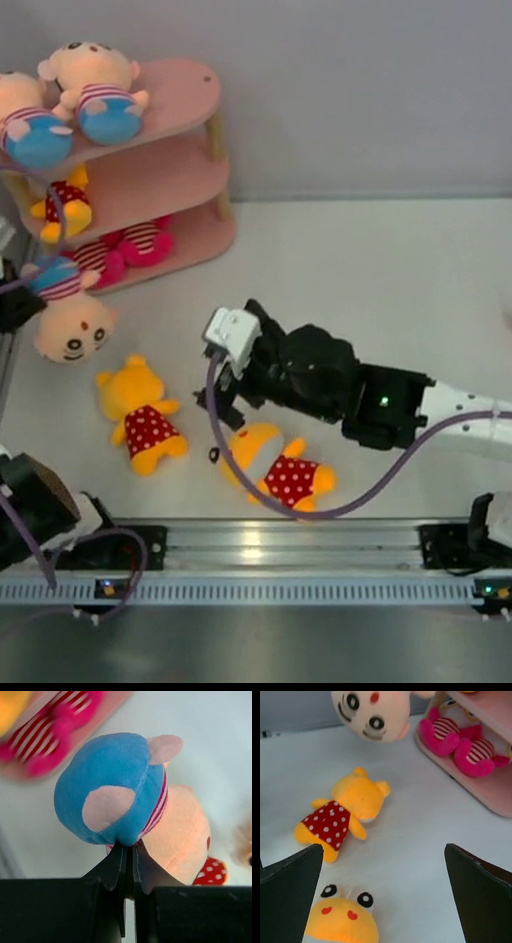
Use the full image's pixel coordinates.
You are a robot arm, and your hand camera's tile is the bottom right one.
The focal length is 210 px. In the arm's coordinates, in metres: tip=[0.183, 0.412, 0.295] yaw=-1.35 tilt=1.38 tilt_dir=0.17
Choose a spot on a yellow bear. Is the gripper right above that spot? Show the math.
Yellow bear: pixel (358, 797)
Spot straight below the gripper: (355, 896)
Error right in the picture ≈ -0.009 m
Error up in the picture ≈ 0.174 m
Picture right, in the arm's axes = (cos(yaw), sin(yaw)) = (cos(-1.35), sin(-1.35)) = (0.219, -0.976)
Picture up, in the arm's axes = (-sin(yaw), cos(yaw)) = (0.976, 0.219)
Move = error right × picture right + error up × picture up = -0.009 × (0.219, -0.976) + 0.174 × (0.976, 0.219) = (0.168, 0.047) m
Goal = tip + move = (0.183, 0.412) + (0.168, 0.047) = (0.351, 0.459) m
Length of the move = √(0.168² + 0.047²) = 0.174 m
Lined up (within 0.02 m)? 0.174 ≥ 0.02, so no
